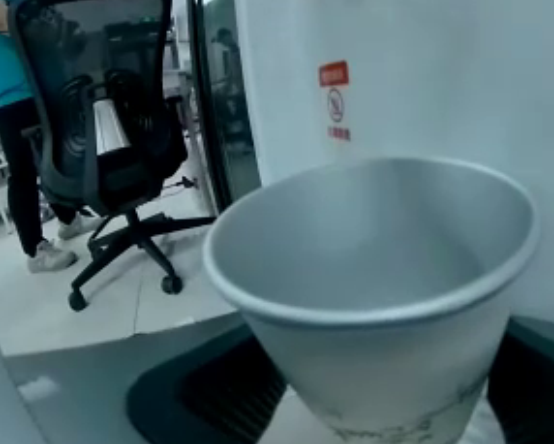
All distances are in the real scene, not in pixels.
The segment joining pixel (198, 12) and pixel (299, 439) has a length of 96.3 cm.
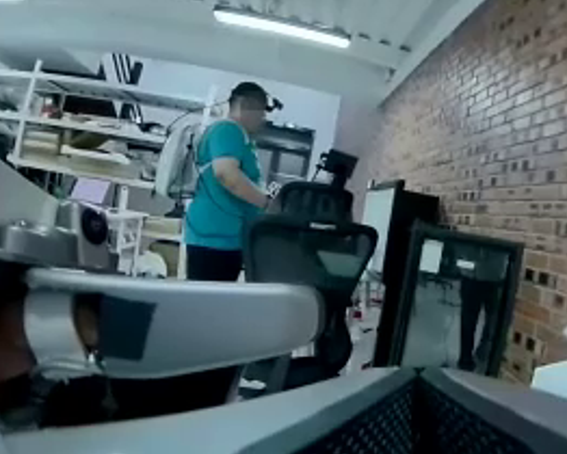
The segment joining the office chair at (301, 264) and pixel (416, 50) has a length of 235.4 cm.
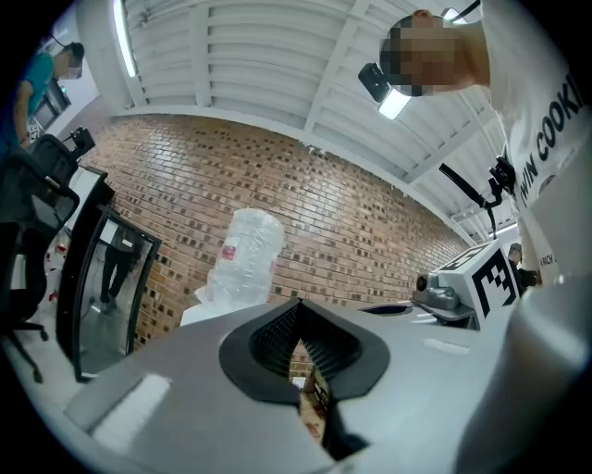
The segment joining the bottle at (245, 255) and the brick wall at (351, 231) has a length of 89.2 cm.
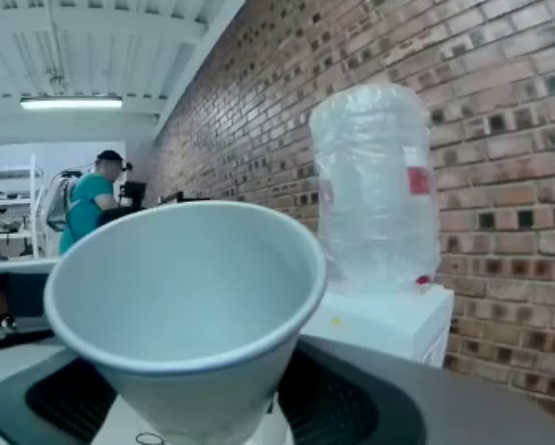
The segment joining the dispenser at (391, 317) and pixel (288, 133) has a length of 93.6 cm.
